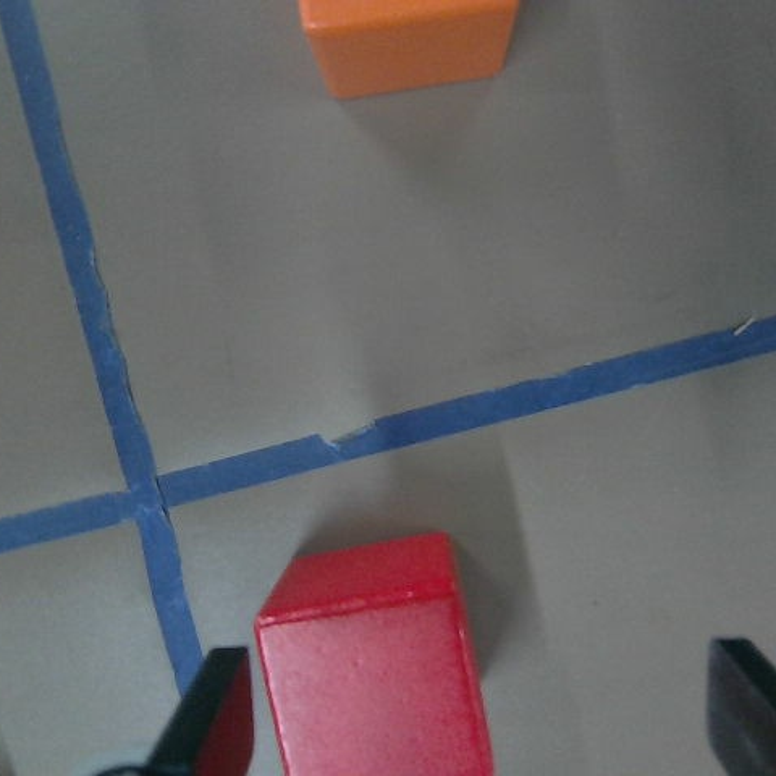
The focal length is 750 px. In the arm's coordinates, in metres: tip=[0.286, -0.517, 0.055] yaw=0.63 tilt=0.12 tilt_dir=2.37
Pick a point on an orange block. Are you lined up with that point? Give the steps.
Orange block: pixel (406, 41)
Going straight down, the gripper lands at: (471, 639)
Gap right in the image ≈ -0.012 m
Gap up in the image ≈ 0.140 m
Image right, in the arm's axes = (cos(yaw), sin(yaw)) = (cos(0.63), sin(0.63)) = (0.808, 0.589)
Image up, in the arm's axes = (-sin(yaw), cos(yaw)) = (-0.589, 0.808)
Move = gap right * image right + gap up * image up = -0.012 * (0.808, 0.589) + 0.140 * (-0.589, 0.808) = (-0.092, 0.106) m
Target = tip + move = (0.286, -0.517) + (-0.092, 0.106) = (0.194, -0.411) m
Length of the move = sqrt((-0.092)^2 + 0.106^2) = 0.140 m
Lined up (within 0.02 m)? 0.140 >= 0.02, so no
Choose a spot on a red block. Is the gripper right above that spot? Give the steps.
Red block: pixel (366, 657)
Going straight down, the gripper lands at: (471, 639)
Gap right in the image ≈ -0.024 m
Gap up in the image ≈ -0.004 m
Image right, in the arm's axes = (cos(yaw), sin(yaw)) = (cos(0.63), sin(0.63)) = (0.808, 0.589)
Image up, in the arm's axes = (-sin(yaw), cos(yaw)) = (-0.589, 0.808)
Move = gap right * image right + gap up * image up = -0.024 * (0.808, 0.589) + (-0.004) * (-0.589, 0.808) = (-0.017, -0.017) m
Target = tip + move = (0.286, -0.517) + (-0.017, -0.017) = (0.269, -0.534) m
Length of the move = sqrt((-0.017)^2 + (-0.017)^2) = 0.024 m
Lined up (within 0.02 m)? 0.024 >= 0.02, so no
